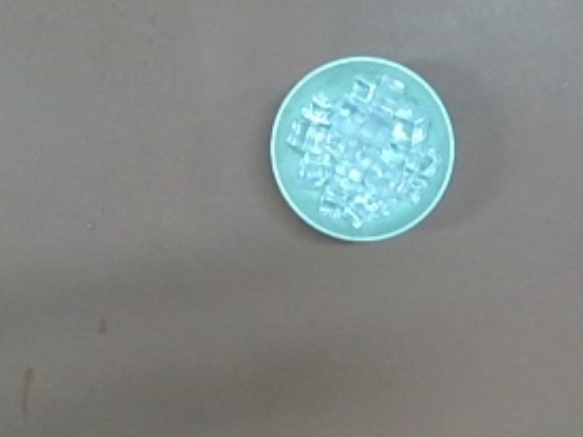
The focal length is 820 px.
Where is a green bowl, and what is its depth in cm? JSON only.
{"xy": [332, 79], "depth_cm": 60.8}
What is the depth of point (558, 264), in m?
0.664
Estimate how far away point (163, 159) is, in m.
0.652
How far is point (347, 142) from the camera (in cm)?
62.0
